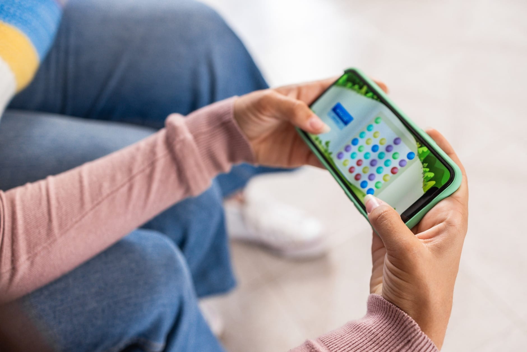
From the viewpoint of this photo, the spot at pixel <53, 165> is 53 centimetres away.
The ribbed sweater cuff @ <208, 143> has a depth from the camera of 53 centimetres.
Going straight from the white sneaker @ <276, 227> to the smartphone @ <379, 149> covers 37 centimetres.
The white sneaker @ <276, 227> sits 82 centimetres from the camera.
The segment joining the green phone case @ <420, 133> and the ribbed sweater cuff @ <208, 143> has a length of 22 centimetres.
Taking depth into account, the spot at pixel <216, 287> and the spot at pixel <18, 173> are 29 centimetres apart.
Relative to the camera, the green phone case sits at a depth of 45 centimetres.
